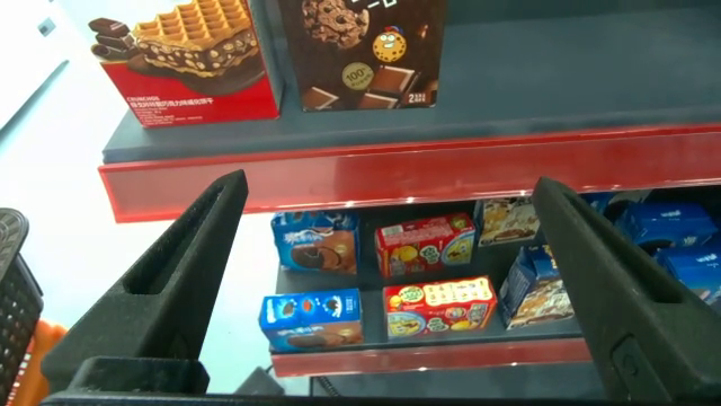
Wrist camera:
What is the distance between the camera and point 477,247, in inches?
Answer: approximately 23.5 in
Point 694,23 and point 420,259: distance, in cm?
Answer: approximately 38.9 cm
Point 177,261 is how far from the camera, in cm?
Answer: approximately 9.0 cm
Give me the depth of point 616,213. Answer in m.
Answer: approximately 0.545 m
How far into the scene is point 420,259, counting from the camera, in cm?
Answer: approximately 55.6 cm
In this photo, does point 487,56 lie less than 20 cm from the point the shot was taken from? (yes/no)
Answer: no
